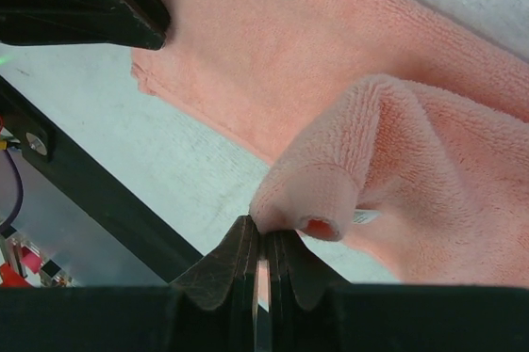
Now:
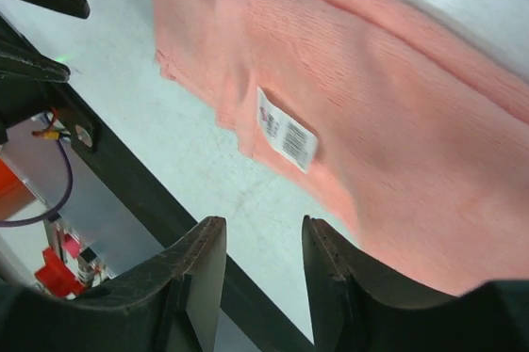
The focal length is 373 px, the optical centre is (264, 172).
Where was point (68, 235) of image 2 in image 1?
[26, 249]
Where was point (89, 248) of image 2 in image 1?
[51, 261]
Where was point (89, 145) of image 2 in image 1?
[43, 153]
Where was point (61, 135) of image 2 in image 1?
[10, 143]
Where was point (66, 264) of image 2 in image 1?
[26, 279]
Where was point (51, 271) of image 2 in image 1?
[9, 287]
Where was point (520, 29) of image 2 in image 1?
out of view
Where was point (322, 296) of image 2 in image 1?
on the gripper
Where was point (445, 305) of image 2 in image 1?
on the gripper
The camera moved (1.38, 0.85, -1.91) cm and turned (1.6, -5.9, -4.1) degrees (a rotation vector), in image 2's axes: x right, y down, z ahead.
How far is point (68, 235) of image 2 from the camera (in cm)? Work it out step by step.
Match in image 1: (26, 249)
Lens distortion: small
Corrected for the turn = (26, 249) rotated by (-1.6, 5.9, 4.1) degrees = (71, 240)
Shift in y = 240 - 235 = 5 px, too small to triangulate
Estimated depth ~ 88.8 cm
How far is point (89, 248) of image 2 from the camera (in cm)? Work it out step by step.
Match in image 1: (51, 261)
Lens distortion: small
Corrected for the turn = (51, 261) rotated by (-1.6, 5.9, 4.1) degrees = (92, 254)
Shift in y = 254 - 248 = 6 px, too small to triangulate
Estimated depth ~ 82.1 cm
